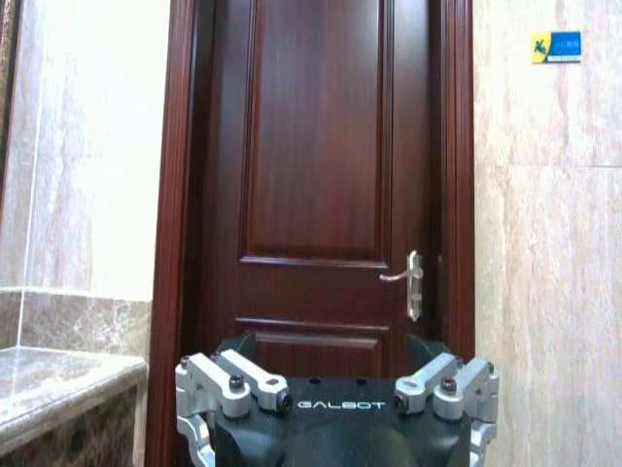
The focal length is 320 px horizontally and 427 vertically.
1. What's the physical length of the small sticker at [551, 48]? Reply in plain English.
Taking its longest dimension, the small sticker at [551, 48] measures about 12.1 cm.
2. Please estimate how far the door handle at [413, 274] lies from the small sticker at [551, 48]. Reply in plain English.
In the real scene, the door handle at [413, 274] and the small sticker at [551, 48] are separated by 57.7 cm, point to point.
